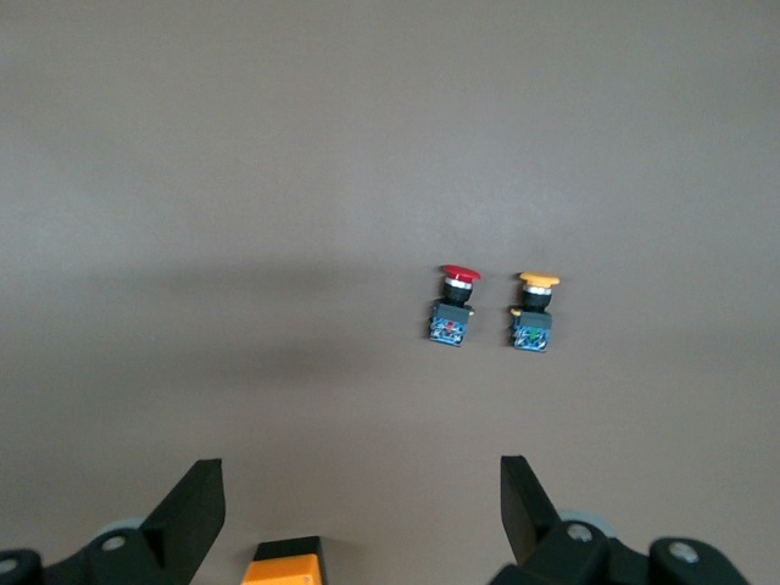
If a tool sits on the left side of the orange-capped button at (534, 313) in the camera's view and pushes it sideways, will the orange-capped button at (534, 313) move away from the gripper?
yes
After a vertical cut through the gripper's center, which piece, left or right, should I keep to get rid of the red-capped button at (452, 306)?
left
